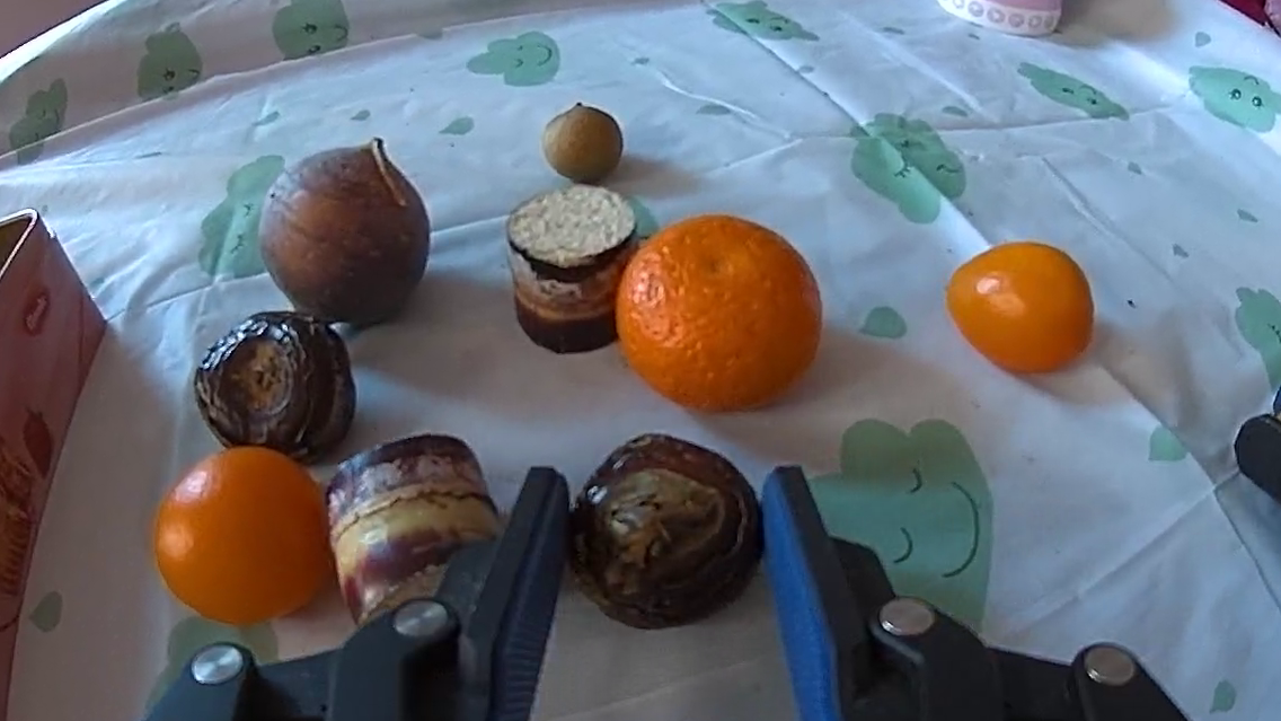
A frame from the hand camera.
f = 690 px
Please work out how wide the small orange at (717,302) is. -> 4.5 cm
